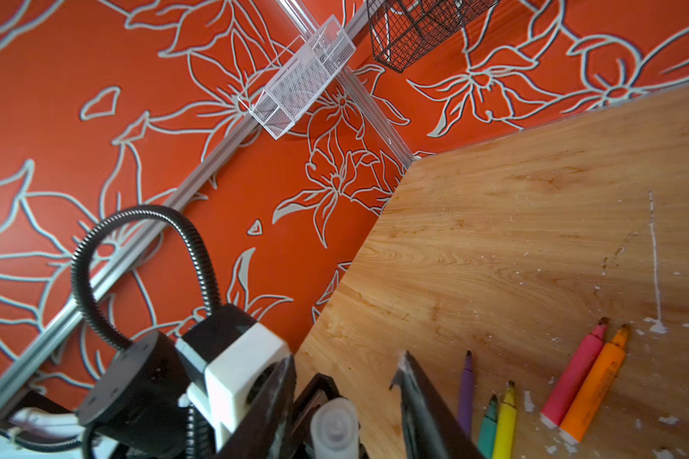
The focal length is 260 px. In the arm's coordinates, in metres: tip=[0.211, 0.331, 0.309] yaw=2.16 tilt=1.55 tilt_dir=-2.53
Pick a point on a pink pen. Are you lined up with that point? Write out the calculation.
Pink pen: at (556, 407)
Where the gripper would land if it went straight down: below the image
Error right in the image: about 0.026 m
Error up in the image: about 0.082 m
Image right, in the arm's axes = (cos(yaw), sin(yaw)) = (cos(2.16), sin(2.16)) = (-0.556, 0.831)
Image up, in the arm's axes = (-sin(yaw), cos(yaw)) = (-0.831, -0.556)
Move = error right * image right + error up * image up = 0.026 * (-0.556, 0.831) + 0.082 * (-0.831, -0.556) = (-0.083, -0.024) m
New position = tip + move = (0.211, 0.331) + (-0.083, -0.024) = (0.128, 0.307) m
Distance to move = sqrt((-0.083)^2 + (-0.024)^2) = 0.086 m
Lined up (within 0.02 m)? 0.086 >= 0.02, so no
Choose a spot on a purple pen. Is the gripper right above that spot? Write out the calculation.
Purple pen: at (467, 376)
Where the gripper would land if it went straight down: below the image
Error right in the image: about -0.046 m
Error up in the image: about 0.140 m
Image right, in the arm's axes = (cos(yaw), sin(yaw)) = (cos(2.16), sin(2.16)) = (-0.556, 0.831)
Image up, in the arm's axes = (-sin(yaw), cos(yaw)) = (-0.831, -0.556)
Move = error right * image right + error up * image up = -0.046 * (-0.556, 0.831) + 0.140 * (-0.831, -0.556) = (-0.091, -0.116) m
New position = tip + move = (0.211, 0.331) + (-0.091, -0.116) = (0.120, 0.215) m
Distance to move = sqrt((-0.091)^2 + (-0.116)^2) = 0.147 m
Lined up (within 0.02 m)? 0.147 >= 0.02, so no
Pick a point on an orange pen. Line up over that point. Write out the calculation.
Orange pen: at (604, 368)
Where the gripper would land if it went straight down: below the image
Error right in the image: about 0.082 m
Error up in the image: about 0.093 m
Image right, in the arm's axes = (cos(yaw), sin(yaw)) = (cos(2.16), sin(2.16)) = (-0.556, 0.831)
Image up, in the arm's axes = (-sin(yaw), cos(yaw)) = (-0.831, -0.556)
Move = error right * image right + error up * image up = 0.082 * (-0.556, 0.831) + 0.093 * (-0.831, -0.556) = (-0.123, 0.016) m
New position = tip + move = (0.211, 0.331) + (-0.123, 0.016) = (0.088, 0.347) m
Distance to move = sqrt((-0.123)^2 + 0.016^2) = 0.124 m
Lined up before moving (within 0.02 m)? 0.124 >= 0.02, so no
